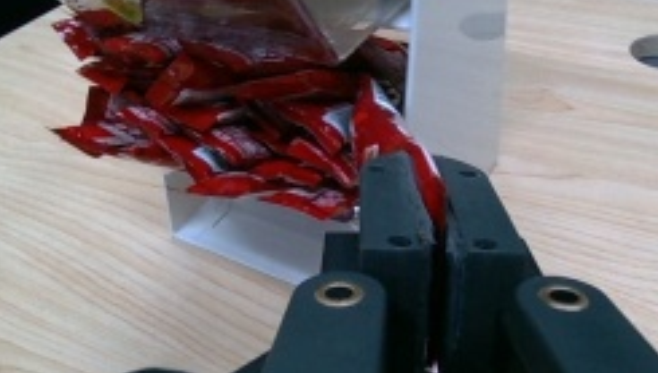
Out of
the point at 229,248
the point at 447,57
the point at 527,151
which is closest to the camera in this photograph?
the point at 447,57

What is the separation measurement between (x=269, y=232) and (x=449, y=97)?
0.126 m

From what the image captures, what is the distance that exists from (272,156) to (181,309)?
0.358 ft

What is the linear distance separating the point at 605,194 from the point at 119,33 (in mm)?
242

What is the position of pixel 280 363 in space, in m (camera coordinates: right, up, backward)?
(-0.005, -0.018, -0.061)

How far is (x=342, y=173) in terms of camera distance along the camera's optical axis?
197 mm

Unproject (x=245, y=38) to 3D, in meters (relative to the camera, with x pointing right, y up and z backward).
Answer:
(-0.027, 0.048, -0.193)

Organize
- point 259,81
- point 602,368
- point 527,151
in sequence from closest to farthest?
point 602,368
point 259,81
point 527,151

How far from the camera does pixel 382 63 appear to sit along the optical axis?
0.207 meters

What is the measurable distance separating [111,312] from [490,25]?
223 mm

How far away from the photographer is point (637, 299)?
0.807ft

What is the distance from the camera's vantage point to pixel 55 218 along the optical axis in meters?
0.350

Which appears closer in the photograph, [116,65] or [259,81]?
[259,81]

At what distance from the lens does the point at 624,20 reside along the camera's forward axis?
0.425 meters

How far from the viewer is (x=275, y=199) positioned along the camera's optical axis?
0.638 ft

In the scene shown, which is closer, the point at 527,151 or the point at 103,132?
the point at 103,132

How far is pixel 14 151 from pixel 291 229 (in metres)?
0.223

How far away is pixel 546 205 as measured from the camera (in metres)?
0.296

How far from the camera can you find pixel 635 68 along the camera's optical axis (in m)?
0.377

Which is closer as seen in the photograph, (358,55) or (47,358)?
(358,55)

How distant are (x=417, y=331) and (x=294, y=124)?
138mm

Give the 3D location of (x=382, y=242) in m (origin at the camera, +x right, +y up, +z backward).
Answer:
(0.007, -0.008, -0.079)

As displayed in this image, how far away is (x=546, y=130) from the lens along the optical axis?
34.2 centimetres
